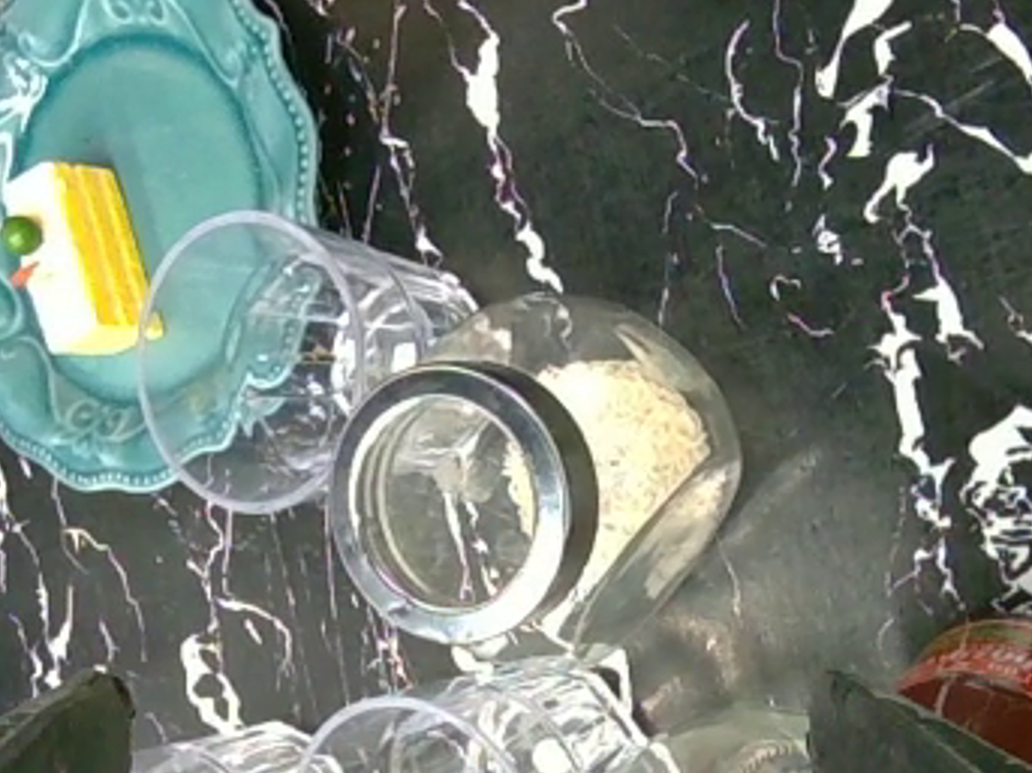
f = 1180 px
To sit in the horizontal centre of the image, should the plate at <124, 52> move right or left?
right
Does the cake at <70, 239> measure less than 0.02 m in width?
no
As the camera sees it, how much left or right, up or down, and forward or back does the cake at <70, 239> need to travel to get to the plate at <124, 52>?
0.013 m right, 0.076 m up and 0.020 m forward
